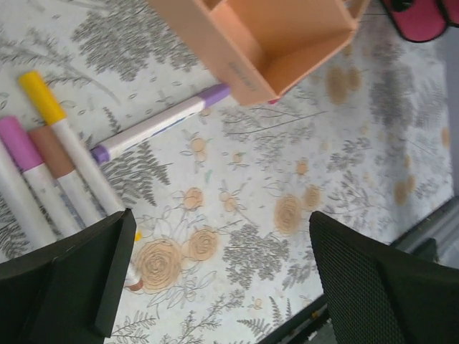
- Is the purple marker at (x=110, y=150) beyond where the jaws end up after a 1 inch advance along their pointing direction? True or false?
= True.
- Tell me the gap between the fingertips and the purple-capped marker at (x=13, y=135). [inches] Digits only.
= 4.9
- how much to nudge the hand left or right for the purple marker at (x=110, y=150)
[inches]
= 2.8 to the left
